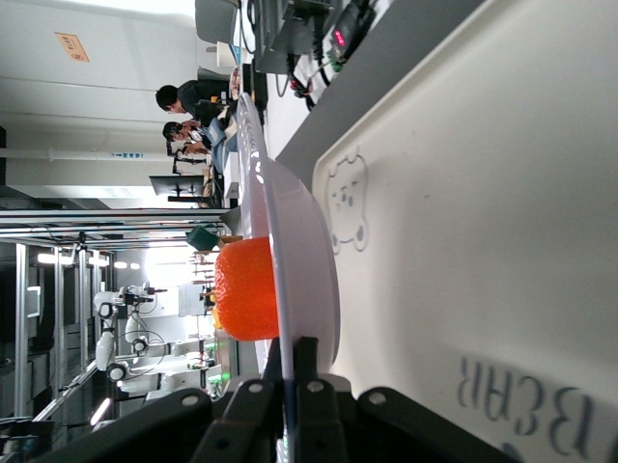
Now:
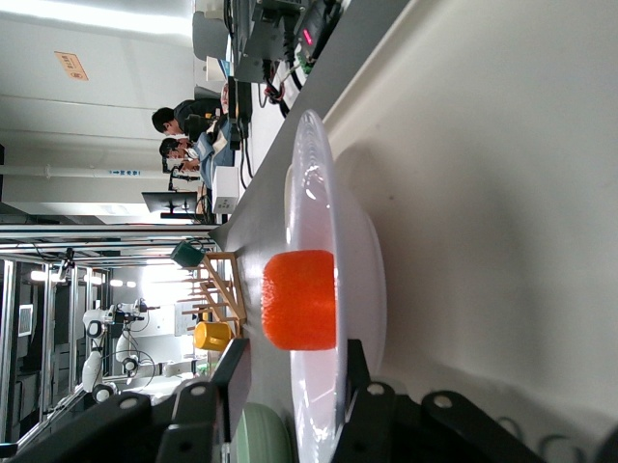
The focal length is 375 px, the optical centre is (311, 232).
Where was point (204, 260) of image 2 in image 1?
[219, 244]
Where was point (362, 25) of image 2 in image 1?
[398, 35]
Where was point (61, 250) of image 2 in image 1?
[70, 234]
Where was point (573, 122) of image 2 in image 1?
[597, 148]
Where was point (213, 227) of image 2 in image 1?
[224, 211]
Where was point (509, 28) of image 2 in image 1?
[545, 64]
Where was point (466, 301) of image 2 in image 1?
[500, 285]
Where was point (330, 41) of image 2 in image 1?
[363, 44]
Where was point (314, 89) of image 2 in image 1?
[344, 87]
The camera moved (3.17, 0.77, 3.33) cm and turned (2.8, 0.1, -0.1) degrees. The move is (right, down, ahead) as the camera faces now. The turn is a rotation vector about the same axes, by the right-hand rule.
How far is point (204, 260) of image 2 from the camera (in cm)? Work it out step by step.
Match in image 1: (219, 244)
Lens distortion: small
Without the rotation = (219, 244) rotated by (-2.8, -0.1, 0.1) degrees = (218, 262)
Disparity in x = 218 - 204 = 14 px
Pixels from centre = 218 - 311 = -93 px
Depth = (focal length * move right - pixels from centre * move ahead) / disparity = (375 * 3.17 - (-93) * 3.33) / 14 = (1188.75 - (-309.69)) / 14 = 1498.44 / 14 = 107.0 cm
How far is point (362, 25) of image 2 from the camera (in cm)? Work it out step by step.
Match in image 1: (398, 35)
Lens distortion: small
Without the rotation = (398, 35) rotated by (-2.8, -0.1, 0.1) degrees = (396, 58)
Disparity in x = 396 - 362 = 34 px
Pixels from centre = 396 - 311 = 85 px
Depth = (focal length * move right - pixels from centre * move ahead) / disparity = (375 * 3.17 - 85 * 3.33) / 34 = (1188.75 - 283.05) / 34 = 905.7 / 34 = 26.6 cm
